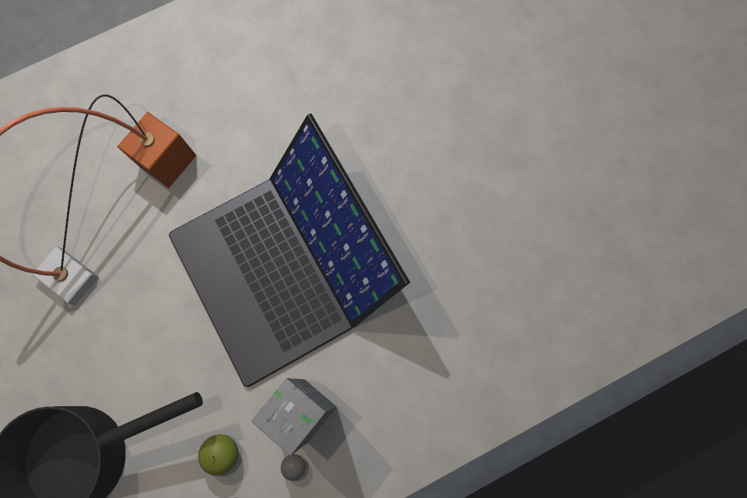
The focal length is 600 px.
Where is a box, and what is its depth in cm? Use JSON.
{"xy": [293, 414], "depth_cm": 79.5}
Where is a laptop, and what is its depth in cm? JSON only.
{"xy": [289, 261], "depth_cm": 102.8}
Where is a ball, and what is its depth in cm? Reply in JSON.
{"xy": [292, 467], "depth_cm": 92.8}
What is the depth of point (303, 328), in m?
1.002
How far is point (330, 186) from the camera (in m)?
0.928
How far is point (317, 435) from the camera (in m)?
0.976
